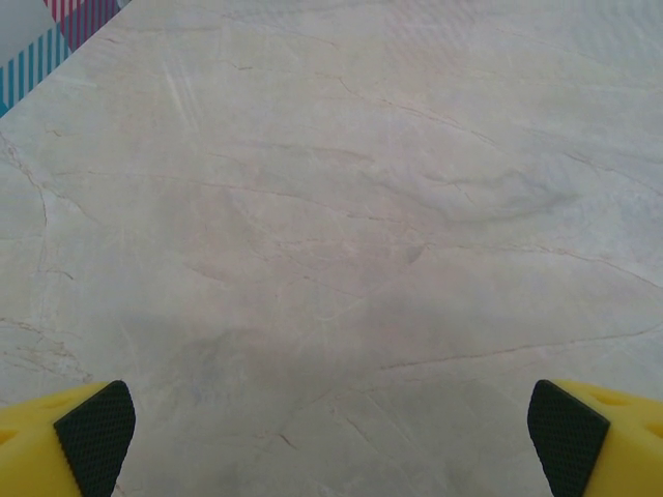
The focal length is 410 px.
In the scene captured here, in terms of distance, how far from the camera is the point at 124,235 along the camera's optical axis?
0.613ft

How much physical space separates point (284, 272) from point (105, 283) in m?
0.077

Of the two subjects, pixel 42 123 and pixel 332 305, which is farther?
pixel 42 123

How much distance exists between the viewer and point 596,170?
0.197 metres

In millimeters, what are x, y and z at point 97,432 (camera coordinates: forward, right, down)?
(80, -46, 36)

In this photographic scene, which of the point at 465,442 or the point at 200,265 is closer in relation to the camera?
the point at 465,442

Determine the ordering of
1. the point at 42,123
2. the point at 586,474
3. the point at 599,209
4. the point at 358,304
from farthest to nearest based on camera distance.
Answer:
the point at 42,123, the point at 599,209, the point at 358,304, the point at 586,474

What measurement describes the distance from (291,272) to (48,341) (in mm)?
99

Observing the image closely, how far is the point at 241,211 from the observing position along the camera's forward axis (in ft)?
0.629

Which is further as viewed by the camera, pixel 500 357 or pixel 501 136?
pixel 501 136

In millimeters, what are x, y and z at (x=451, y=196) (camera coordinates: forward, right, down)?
(192, 59, -25)

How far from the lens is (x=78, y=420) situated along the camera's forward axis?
0.075 m

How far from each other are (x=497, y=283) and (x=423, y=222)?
41 mm

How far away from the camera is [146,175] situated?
0.210 m

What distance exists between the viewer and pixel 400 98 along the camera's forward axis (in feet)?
0.781

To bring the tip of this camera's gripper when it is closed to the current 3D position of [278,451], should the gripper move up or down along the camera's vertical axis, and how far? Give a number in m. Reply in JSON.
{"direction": "down", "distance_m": 0.030}

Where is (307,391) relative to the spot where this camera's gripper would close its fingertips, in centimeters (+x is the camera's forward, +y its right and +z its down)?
(4.9, -0.7, 1.4)

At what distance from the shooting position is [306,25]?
29.6 centimetres

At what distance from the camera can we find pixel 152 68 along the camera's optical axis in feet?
0.892

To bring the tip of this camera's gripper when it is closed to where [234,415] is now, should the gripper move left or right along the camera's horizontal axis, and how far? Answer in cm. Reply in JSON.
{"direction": "left", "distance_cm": 3.2}

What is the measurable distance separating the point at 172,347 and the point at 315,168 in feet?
0.355

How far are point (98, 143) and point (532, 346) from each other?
0.783 feet

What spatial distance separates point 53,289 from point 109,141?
9.6 cm

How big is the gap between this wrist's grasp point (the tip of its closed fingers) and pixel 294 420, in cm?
5.0

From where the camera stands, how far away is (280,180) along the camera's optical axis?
203mm

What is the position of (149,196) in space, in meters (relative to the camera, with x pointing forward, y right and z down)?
(0.201, -0.087, -0.027)

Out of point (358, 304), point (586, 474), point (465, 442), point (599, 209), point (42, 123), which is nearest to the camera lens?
point (586, 474)
